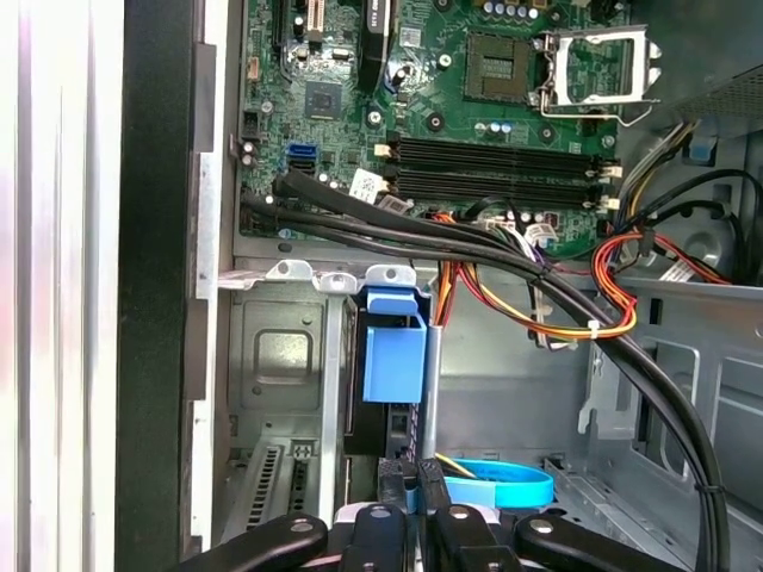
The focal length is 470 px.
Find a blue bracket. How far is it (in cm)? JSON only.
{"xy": [396, 350], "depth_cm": 16.4}
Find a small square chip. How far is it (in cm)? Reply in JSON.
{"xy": [322, 95], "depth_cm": 29.0}
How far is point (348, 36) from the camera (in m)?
0.290
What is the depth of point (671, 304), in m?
0.262
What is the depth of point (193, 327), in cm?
14.3
